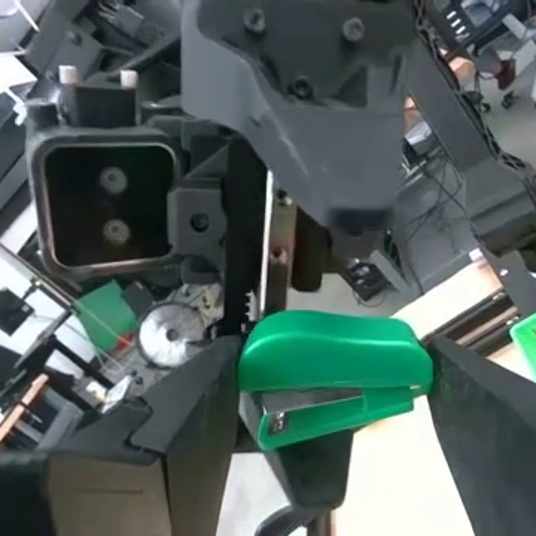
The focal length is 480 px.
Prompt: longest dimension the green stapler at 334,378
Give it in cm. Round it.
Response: close to 4 cm

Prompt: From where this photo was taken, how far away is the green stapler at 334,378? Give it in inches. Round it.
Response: 4 in from the camera.

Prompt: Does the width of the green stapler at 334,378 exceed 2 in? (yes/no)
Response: No.

